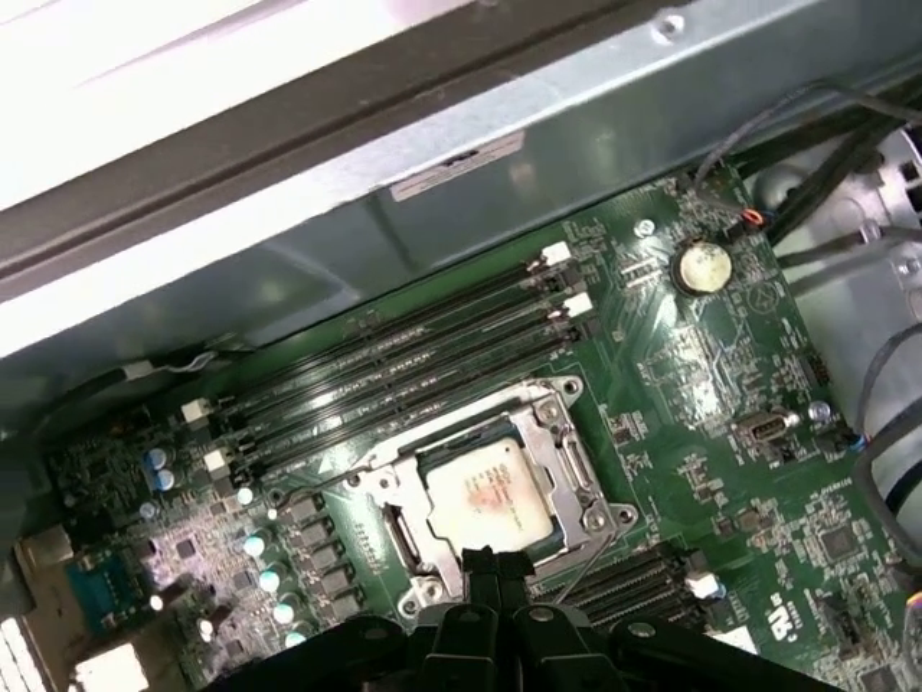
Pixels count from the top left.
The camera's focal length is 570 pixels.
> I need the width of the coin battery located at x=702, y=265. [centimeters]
2.3
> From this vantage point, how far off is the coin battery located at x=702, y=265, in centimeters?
22.1
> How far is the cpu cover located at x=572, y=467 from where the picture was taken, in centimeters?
22.1
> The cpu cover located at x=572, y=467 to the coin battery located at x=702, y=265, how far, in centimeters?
9.3
